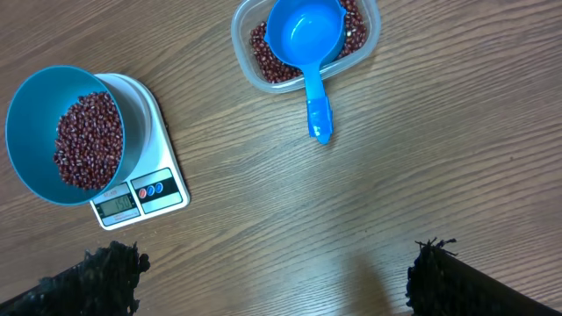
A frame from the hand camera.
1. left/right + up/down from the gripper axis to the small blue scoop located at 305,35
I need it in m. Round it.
0.03 m to the right / 0.06 m up
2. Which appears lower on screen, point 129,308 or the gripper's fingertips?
point 129,308
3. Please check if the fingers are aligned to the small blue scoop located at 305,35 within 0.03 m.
no
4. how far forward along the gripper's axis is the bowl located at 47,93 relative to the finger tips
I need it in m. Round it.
approximately 0.29 m
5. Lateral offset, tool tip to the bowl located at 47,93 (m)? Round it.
0.30 m to the left
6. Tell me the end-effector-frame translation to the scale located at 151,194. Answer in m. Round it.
0.19 m to the left / 0.15 m down / 0.28 m forward
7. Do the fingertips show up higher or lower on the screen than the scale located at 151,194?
lower
